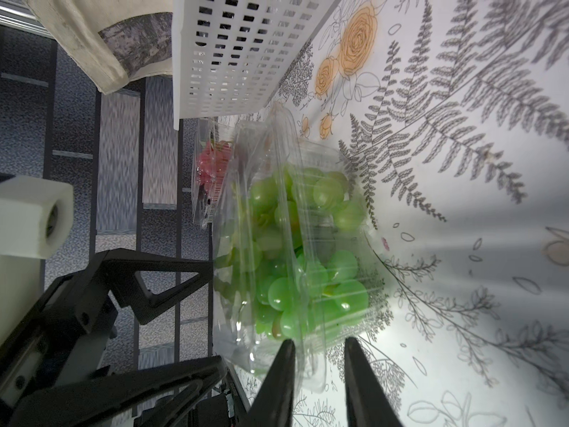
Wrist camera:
What is the white basket at (238,42)'s position relative to the fingertips, in the tool frame? [cm] No need to be exact. Spell it out.
Six centimetres to the left, twelve centimetres up, seventeen centimetres forward
